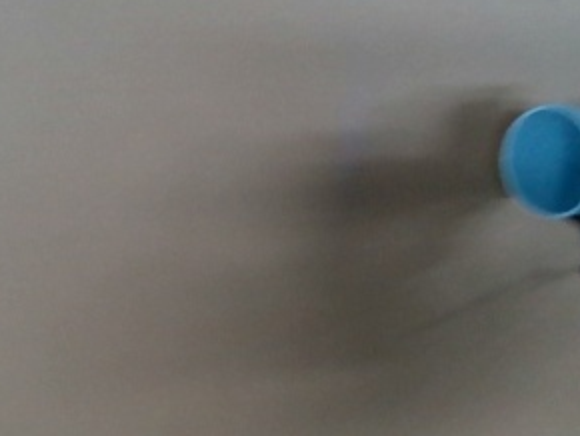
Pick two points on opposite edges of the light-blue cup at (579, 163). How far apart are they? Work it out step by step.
Physical span: about 6.9 cm
Endpoints: (579, 107), (579, 213)
Span in the image = 213 - 107 = 106 px
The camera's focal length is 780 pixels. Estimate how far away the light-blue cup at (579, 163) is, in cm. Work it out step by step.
Distance = focal length * physical span / span in the image = 780 * 6.9 / 106 = 50.8 cm
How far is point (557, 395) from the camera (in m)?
0.691
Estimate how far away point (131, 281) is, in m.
0.585
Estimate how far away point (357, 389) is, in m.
0.651
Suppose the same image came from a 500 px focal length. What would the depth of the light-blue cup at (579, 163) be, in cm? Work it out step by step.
Distance = focal length * physical span / span in the image = 500 * 6.9 / 106 = 32.5 cm
